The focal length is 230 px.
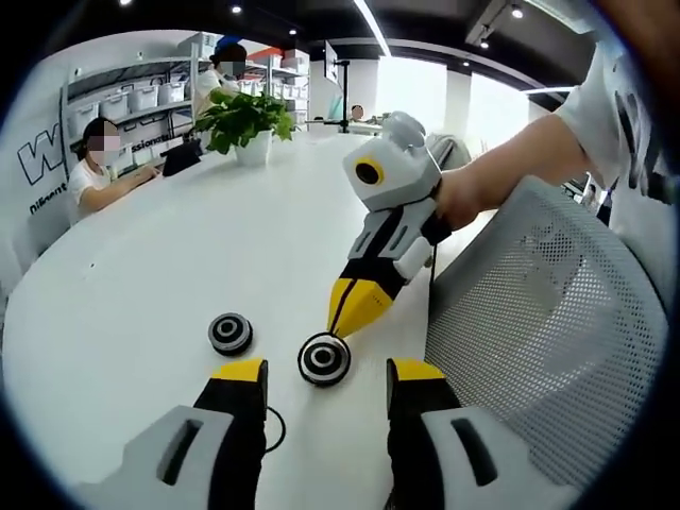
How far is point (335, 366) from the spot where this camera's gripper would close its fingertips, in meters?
0.057

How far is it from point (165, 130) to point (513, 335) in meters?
3.237

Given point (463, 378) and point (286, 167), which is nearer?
point (463, 378)

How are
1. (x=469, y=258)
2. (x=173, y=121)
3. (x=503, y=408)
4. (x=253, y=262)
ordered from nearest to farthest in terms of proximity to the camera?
(x=503, y=408)
(x=469, y=258)
(x=253, y=262)
(x=173, y=121)

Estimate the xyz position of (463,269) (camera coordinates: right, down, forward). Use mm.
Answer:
(152, 13, 239)

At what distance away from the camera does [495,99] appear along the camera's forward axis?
2968 mm

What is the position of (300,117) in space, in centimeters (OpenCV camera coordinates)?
(-70.8, -272.6, 368.8)

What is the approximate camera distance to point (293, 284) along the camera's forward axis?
0.265 metres

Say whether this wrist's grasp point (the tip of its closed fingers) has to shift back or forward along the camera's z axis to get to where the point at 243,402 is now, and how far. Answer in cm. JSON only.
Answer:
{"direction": "back", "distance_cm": 4.8}

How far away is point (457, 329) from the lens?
0.210 metres

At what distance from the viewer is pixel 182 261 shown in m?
0.287

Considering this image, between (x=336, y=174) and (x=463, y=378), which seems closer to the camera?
(x=463, y=378)

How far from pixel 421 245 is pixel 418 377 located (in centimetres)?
9.8

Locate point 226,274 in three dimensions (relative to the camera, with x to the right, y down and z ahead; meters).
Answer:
(-0.144, 0.021, 0.270)

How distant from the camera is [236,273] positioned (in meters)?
0.274

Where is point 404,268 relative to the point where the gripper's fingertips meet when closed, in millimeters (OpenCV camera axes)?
(44, -52, 40)

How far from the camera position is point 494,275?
7.72 inches

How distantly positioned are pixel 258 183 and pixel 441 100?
17.329 ft

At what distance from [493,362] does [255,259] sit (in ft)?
1.002

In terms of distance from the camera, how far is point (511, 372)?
0.406 feet

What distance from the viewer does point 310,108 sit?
4.284 metres

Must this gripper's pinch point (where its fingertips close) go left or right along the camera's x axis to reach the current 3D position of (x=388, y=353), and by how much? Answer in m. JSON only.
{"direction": "right", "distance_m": 0.045}

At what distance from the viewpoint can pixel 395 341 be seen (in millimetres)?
207

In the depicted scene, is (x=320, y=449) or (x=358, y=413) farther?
(x=358, y=413)

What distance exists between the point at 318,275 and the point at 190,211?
0.365 m

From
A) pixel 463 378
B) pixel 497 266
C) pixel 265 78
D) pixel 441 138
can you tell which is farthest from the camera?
pixel 265 78

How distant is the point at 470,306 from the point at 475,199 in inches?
4.59
